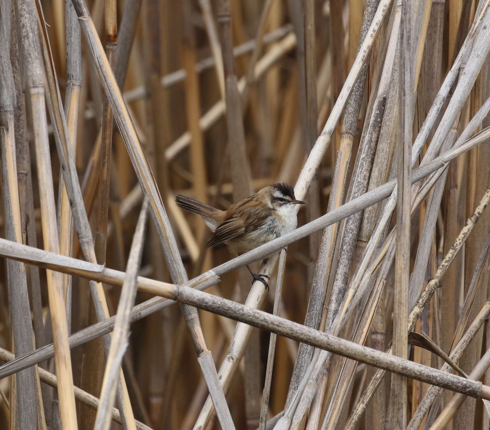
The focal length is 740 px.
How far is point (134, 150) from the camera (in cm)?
44.1
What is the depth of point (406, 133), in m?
0.426
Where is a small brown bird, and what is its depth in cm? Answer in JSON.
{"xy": [249, 219], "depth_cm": 65.3}
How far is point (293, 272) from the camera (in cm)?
84.2
